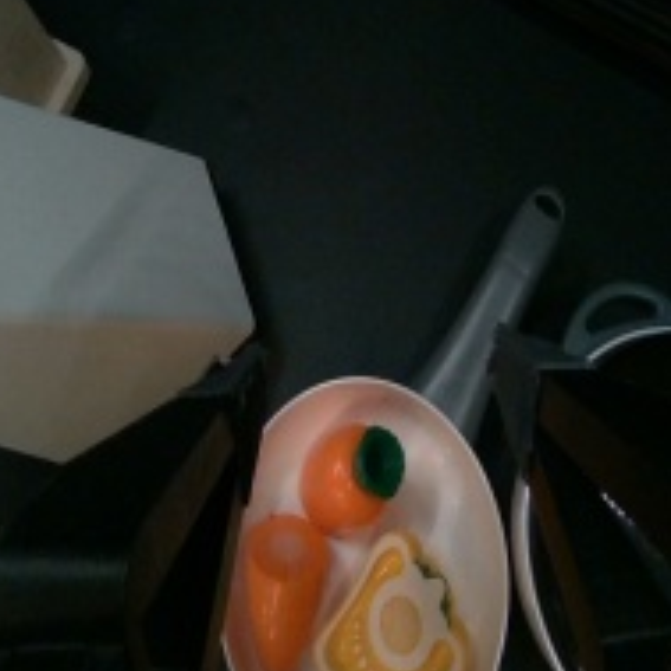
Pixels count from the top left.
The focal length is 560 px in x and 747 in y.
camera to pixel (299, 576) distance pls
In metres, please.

roughly 0.218 metres

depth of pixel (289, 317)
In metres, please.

roughly 0.275 metres

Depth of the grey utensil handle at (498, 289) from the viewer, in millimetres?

roughly 234 millimetres

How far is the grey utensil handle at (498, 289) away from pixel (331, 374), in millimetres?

roughly 83 millimetres

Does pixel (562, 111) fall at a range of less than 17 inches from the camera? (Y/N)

Y

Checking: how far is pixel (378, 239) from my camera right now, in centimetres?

roughly 27.9 centimetres

